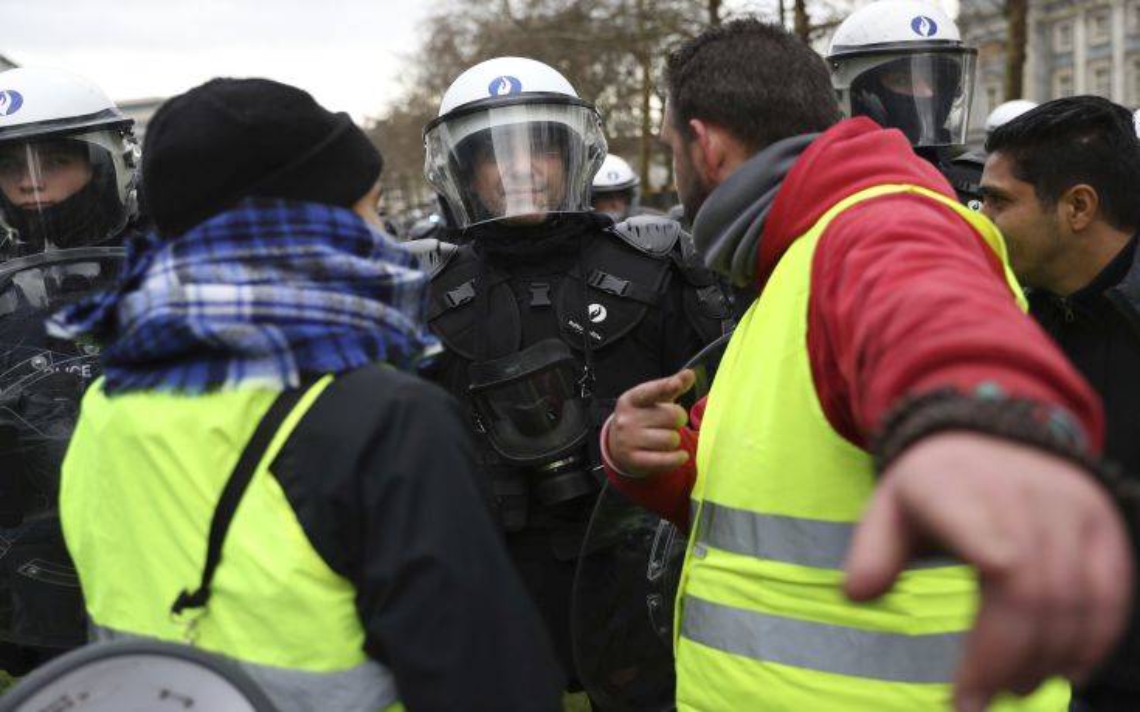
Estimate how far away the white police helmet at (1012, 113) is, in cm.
737.5
